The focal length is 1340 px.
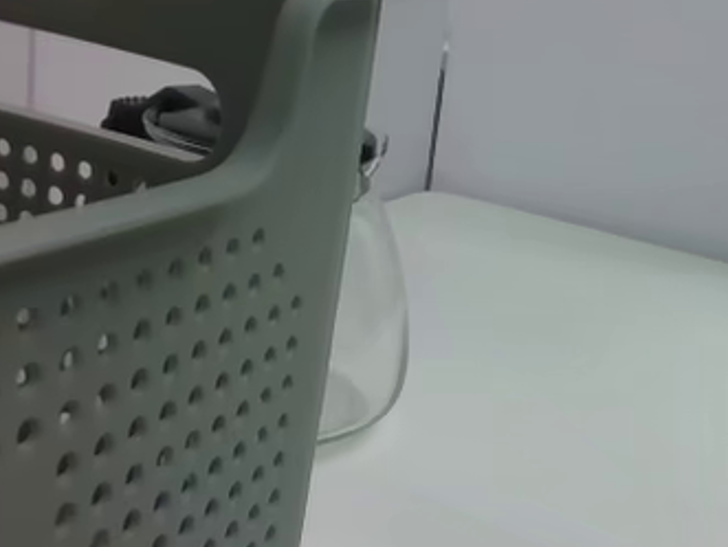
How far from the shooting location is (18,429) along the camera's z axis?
234 mm

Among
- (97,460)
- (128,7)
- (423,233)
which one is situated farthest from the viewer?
(423,233)

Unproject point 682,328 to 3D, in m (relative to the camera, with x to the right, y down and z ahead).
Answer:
(0.172, 0.030, 0.712)

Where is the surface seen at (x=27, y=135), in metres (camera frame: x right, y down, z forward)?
(-0.100, -0.041, 0.414)

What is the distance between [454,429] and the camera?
1.807 feet

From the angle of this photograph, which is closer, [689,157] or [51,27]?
[51,27]

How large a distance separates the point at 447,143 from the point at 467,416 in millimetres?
412

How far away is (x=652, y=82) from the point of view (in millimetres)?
877

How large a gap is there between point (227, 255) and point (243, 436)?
4.8 centimetres

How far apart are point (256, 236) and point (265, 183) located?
2.3 cm

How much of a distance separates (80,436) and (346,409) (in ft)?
0.993

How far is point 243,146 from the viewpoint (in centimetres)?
27.5

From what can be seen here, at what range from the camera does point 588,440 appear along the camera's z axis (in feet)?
1.822

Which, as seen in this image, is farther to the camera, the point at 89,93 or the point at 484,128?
the point at 484,128

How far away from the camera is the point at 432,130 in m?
0.950

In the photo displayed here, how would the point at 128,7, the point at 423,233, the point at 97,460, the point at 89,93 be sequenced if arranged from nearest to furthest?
1. the point at 97,460
2. the point at 128,7
3. the point at 89,93
4. the point at 423,233

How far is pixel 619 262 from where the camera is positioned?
2.717 feet

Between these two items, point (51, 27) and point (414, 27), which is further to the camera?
point (414, 27)

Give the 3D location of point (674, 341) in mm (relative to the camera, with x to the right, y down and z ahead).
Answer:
(162, 36, 690)

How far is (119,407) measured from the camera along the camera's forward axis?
10.18 inches

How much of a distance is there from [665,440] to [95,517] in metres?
0.354

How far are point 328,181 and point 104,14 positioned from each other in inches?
4.57

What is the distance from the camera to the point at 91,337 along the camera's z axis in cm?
24.4
